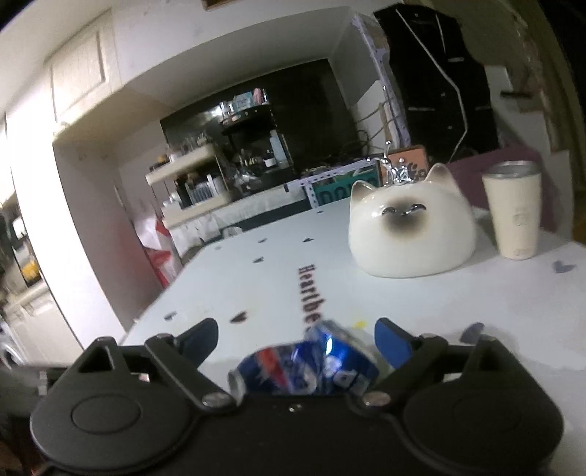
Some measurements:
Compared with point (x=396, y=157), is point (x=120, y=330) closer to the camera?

No

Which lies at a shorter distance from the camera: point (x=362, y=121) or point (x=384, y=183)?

Point (x=384, y=183)

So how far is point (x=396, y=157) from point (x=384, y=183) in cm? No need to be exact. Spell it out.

Four centimetres

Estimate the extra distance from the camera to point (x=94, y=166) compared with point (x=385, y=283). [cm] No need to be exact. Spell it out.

Seventy-nine centimetres

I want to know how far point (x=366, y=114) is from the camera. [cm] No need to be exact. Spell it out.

One hundred nine centimetres

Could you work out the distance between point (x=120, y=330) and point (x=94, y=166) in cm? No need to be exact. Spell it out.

Eighty-seven centimetres

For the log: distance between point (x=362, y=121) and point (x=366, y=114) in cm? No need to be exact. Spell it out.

Eight centimetres

